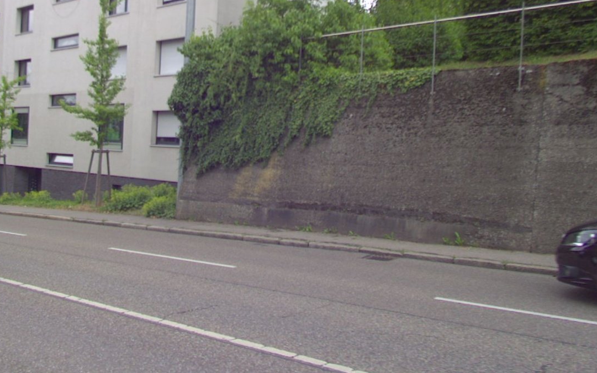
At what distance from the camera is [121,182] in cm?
2310

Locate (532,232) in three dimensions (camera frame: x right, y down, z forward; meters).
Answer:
(4.04, 0.77, 10.58)

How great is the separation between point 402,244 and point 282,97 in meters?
4.65

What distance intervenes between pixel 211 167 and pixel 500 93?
714 cm

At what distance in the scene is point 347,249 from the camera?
35.3ft

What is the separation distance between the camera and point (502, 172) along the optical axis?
10975 mm

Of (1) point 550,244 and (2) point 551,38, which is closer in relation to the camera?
(1) point 550,244

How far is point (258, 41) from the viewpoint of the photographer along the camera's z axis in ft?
45.1

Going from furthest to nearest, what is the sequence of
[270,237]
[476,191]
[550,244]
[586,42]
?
[586,42]
[270,237]
[476,191]
[550,244]

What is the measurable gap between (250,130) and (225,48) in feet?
7.20

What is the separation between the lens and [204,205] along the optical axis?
14676 mm

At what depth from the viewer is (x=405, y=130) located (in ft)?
39.4

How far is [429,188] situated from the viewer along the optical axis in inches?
457

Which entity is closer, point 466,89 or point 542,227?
point 542,227

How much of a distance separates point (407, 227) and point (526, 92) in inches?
130

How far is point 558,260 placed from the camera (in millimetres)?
9675

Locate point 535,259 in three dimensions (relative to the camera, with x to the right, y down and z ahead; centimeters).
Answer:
(373, 112, 965)

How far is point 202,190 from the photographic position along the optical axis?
48.6ft

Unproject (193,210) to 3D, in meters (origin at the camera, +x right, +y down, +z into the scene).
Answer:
(-2.87, 0.65, 14.91)

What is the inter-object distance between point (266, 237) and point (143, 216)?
569cm

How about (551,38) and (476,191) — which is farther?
(551,38)

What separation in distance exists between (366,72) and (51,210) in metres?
12.0

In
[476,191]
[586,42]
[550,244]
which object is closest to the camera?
[550,244]
